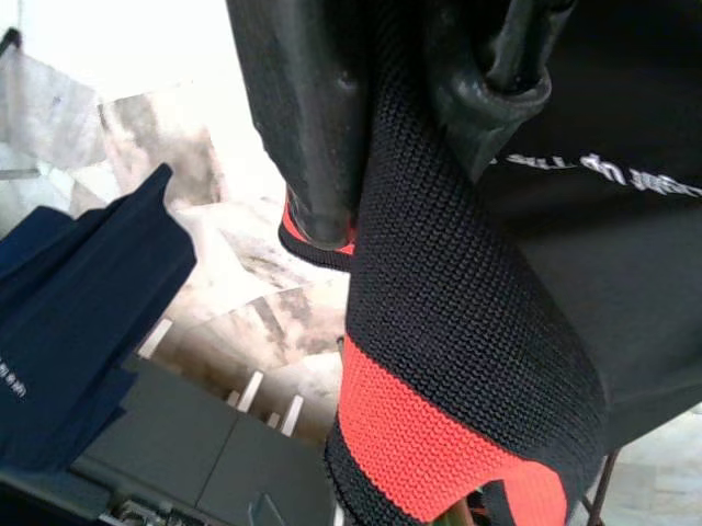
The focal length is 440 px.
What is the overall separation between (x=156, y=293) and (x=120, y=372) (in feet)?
0.596

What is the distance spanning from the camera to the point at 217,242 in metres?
1.280

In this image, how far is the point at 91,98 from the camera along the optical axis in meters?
1.063

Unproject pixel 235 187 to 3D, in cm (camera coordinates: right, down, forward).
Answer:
(-29.4, -21.3, 112.3)

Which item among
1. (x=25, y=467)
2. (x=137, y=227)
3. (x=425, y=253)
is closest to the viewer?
(x=425, y=253)

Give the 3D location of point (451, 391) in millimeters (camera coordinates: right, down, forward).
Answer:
(15, 17, 63)

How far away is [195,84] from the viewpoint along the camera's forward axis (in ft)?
3.176

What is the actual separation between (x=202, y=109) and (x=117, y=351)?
56.6cm

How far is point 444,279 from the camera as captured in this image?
57mm

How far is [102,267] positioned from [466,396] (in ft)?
3.103

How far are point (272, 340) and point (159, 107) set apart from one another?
84.0cm

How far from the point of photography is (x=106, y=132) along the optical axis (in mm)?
1118

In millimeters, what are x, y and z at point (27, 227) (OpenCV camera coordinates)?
(-558, -76, 753)

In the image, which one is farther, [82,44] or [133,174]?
[133,174]

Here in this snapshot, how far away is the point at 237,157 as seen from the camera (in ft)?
3.478

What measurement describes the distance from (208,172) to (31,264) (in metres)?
0.473

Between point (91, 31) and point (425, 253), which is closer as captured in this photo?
point (425, 253)

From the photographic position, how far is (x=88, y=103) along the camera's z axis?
1.075 meters

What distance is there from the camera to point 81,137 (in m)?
1.153

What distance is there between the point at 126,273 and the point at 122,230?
9.0 cm

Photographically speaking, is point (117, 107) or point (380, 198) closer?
point (380, 198)

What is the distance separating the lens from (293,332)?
1.489m

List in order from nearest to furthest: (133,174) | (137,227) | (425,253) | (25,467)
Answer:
(425,253)
(25,467)
(137,227)
(133,174)
